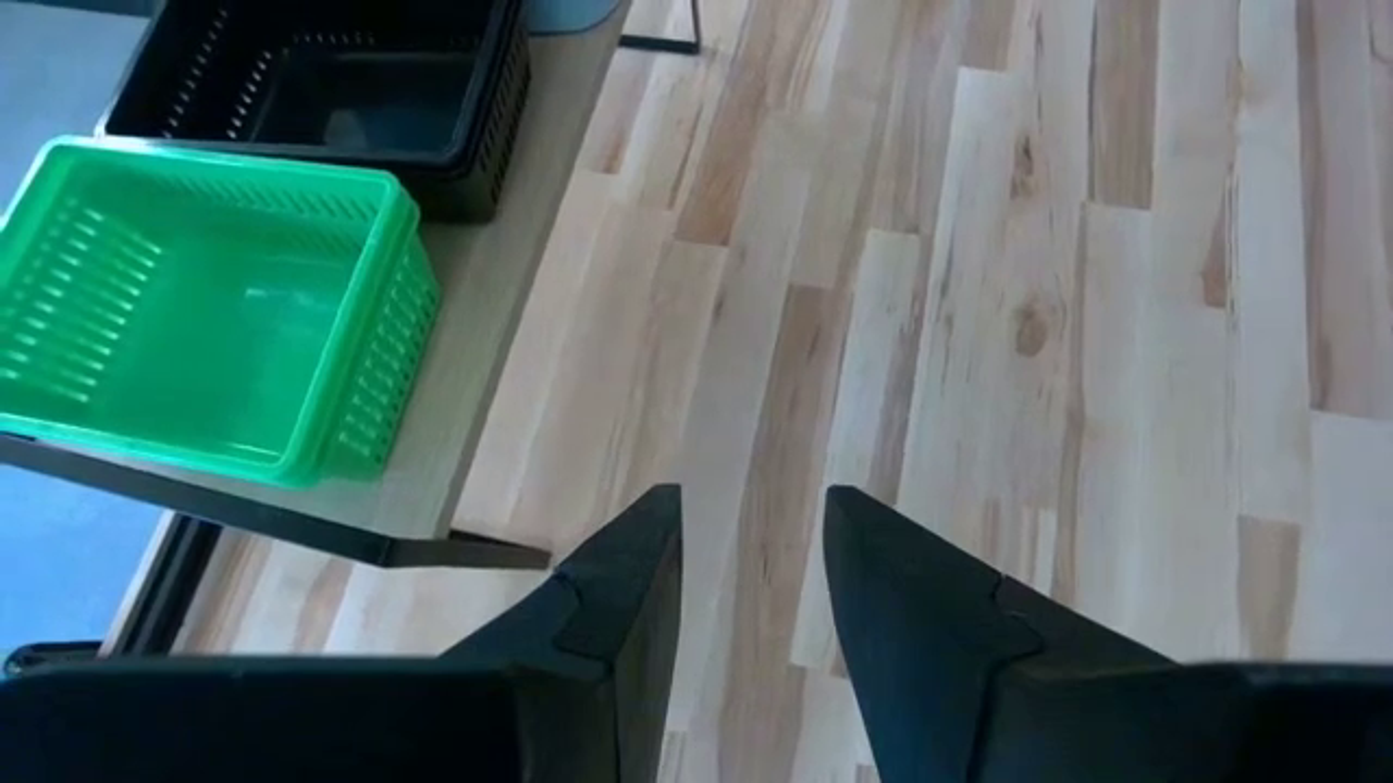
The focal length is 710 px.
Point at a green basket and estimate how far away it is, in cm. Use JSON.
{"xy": [220, 292], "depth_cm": 32.2}
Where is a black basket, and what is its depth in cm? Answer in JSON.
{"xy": [355, 83], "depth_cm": 36.7}
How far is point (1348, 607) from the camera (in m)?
0.38
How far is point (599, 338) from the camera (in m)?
0.47
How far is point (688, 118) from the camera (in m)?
0.52
